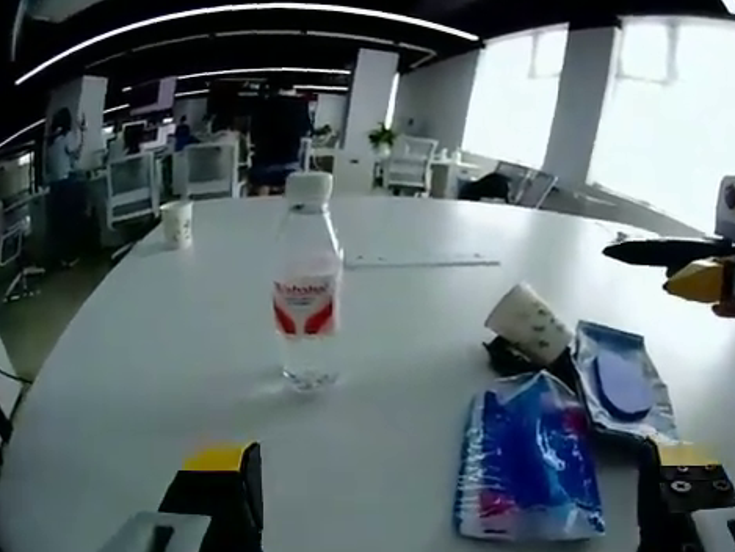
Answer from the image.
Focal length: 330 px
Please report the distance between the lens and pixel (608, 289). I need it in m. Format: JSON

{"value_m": 0.5}

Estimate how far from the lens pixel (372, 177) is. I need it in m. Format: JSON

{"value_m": 3.2}

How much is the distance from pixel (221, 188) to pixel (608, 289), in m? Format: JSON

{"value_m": 2.5}

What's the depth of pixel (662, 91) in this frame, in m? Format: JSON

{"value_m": 1.5}

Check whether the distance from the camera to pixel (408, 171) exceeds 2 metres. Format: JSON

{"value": true}

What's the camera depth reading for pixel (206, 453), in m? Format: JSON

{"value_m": 0.1}

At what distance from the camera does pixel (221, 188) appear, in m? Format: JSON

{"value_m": 2.3}

